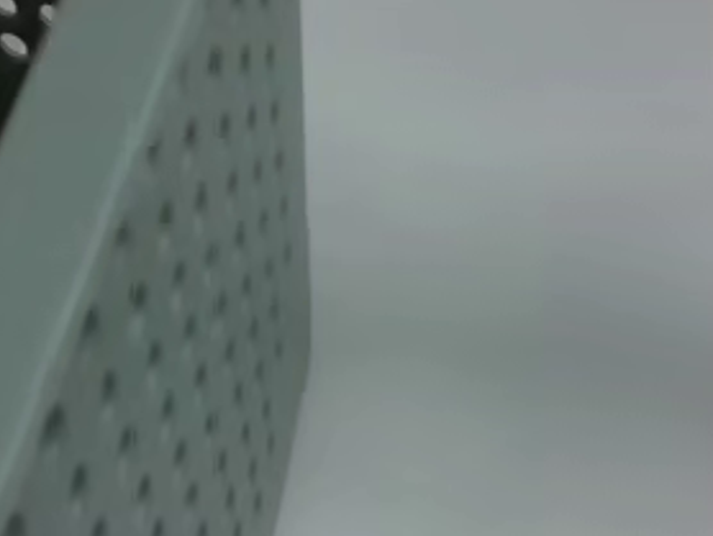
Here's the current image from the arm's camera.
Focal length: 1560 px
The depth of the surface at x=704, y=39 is 0.33 meters.
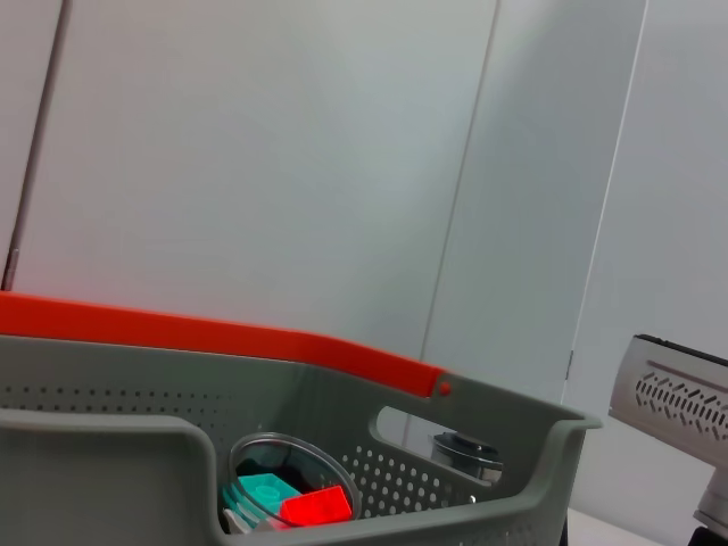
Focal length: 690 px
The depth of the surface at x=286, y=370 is 0.53 meters.
